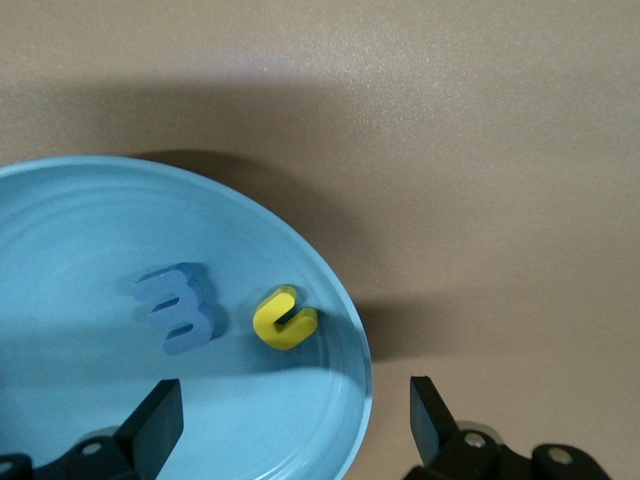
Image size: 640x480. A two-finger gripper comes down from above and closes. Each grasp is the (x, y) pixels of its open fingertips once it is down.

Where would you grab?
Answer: [[130, 323], [230, 288]]

